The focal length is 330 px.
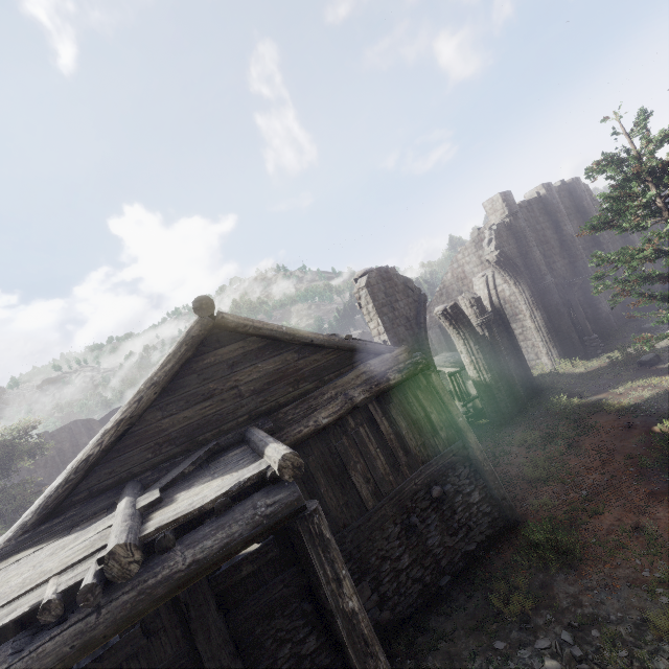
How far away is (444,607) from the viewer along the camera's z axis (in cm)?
714

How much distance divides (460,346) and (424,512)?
958 centimetres

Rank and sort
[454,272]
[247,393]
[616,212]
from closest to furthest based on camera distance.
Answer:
[247,393]
[616,212]
[454,272]

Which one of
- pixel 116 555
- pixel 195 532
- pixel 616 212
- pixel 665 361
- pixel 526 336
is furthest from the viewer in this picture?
pixel 526 336

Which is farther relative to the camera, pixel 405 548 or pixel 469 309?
pixel 469 309

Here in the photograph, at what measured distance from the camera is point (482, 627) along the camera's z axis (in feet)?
20.8

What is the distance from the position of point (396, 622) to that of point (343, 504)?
2645 mm

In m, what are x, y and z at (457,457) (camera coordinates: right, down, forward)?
(3.16, 3.16, 8.62)

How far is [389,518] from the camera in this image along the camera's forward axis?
7.57 metres

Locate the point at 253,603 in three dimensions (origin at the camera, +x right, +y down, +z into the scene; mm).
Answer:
(-1502, 4992, 6203)

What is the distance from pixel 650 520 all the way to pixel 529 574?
2.93 metres

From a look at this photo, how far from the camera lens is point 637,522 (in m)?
7.29

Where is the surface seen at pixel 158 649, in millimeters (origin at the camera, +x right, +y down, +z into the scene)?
(-2937, 5256, 5578)

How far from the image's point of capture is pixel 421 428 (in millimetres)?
8445

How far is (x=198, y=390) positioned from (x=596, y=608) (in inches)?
326

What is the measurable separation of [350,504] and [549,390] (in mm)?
14596

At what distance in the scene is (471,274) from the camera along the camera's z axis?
25.1 metres

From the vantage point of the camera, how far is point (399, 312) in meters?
13.1

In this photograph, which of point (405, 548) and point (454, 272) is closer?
point (405, 548)

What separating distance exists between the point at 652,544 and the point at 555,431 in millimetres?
6723

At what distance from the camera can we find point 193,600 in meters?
5.68

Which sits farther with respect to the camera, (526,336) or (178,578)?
(526,336)

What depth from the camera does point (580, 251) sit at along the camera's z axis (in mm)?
23750
